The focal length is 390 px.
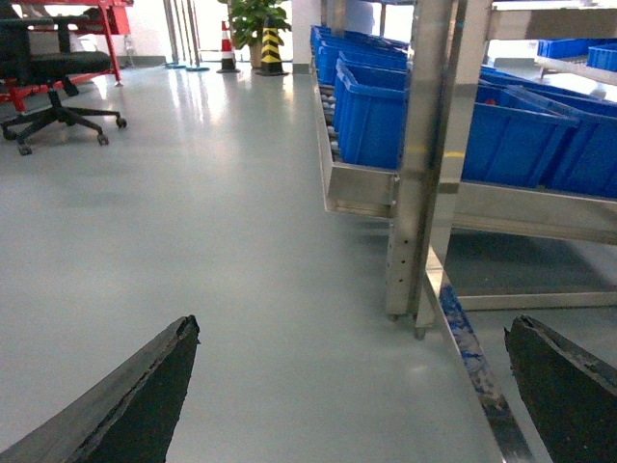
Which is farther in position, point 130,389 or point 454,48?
point 454,48

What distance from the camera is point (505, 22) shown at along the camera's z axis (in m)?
0.54

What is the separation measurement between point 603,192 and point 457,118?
52.3 centimetres

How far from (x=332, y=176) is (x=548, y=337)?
2.314ft

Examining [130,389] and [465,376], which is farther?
[465,376]

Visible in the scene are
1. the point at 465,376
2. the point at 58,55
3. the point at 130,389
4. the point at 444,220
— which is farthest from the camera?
the point at 58,55

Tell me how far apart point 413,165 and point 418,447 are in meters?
0.50

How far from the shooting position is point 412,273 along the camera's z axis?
2.736 feet

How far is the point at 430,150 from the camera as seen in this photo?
69.2cm

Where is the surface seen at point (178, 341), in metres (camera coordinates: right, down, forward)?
(-0.032, 0.024, 0.091)

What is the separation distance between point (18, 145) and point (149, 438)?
2.44 metres

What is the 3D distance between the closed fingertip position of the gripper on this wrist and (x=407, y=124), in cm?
63.2

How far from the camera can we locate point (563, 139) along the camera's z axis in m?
0.83

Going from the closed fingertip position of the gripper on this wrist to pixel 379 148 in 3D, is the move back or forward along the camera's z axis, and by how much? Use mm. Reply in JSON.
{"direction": "forward", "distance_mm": 691}

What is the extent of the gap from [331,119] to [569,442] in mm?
1112

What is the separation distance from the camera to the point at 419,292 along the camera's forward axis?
32.29 inches

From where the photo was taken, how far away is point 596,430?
71 mm

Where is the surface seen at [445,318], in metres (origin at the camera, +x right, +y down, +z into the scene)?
(0.218, 0.130, 0.636)

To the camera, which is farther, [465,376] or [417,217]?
[417,217]

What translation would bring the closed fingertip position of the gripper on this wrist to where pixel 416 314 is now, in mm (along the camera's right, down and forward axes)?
(221, 145, 761)

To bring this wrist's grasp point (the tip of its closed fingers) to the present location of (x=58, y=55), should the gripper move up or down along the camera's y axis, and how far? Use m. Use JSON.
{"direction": "up", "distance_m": 1.001}

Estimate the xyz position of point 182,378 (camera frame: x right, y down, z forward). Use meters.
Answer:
(-0.032, 0.033, 0.093)

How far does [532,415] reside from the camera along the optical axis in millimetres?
91

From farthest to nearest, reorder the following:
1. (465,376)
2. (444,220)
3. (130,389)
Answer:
(444,220), (465,376), (130,389)

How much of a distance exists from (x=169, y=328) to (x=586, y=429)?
0.09 metres

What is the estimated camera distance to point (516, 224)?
2.795ft

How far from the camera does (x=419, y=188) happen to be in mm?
729
